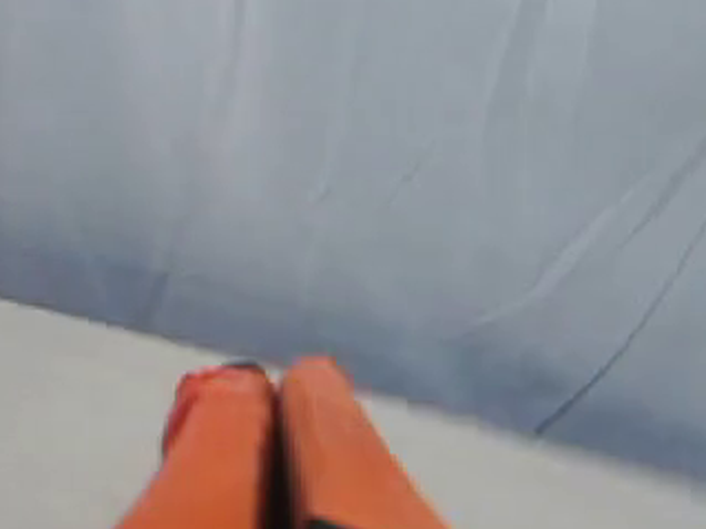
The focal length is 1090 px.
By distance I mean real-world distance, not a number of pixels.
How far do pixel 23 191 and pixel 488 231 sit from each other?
0.330 meters

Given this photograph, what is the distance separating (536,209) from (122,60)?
0.987 ft

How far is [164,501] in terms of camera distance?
0.088 meters

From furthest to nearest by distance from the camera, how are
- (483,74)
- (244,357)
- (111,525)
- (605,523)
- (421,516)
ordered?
(244,357), (483,74), (605,523), (111,525), (421,516)

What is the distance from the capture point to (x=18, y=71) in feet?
2.409

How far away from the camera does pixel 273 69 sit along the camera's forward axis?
72.7 cm

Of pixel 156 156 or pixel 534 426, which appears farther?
pixel 534 426

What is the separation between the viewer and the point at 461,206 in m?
0.757

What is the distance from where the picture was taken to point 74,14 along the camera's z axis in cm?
71.9

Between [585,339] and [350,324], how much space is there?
0.163 metres

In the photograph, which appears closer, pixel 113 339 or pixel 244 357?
pixel 113 339

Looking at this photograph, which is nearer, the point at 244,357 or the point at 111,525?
the point at 111,525

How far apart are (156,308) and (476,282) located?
23.1 cm

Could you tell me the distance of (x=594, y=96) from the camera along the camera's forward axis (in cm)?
72.6

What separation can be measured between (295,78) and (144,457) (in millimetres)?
283

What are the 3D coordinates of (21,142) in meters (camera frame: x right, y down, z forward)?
(-0.235, -0.085, 0.752)

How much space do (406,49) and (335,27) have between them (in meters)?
0.049

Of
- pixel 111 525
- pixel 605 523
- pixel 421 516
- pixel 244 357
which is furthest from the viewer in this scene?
pixel 244 357

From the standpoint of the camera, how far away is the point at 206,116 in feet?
2.429

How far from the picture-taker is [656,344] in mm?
787

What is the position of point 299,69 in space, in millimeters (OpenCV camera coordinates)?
(-35, -131, 726)

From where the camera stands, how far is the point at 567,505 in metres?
0.669

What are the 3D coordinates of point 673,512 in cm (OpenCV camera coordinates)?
(19.3, 14.9, 70.6)
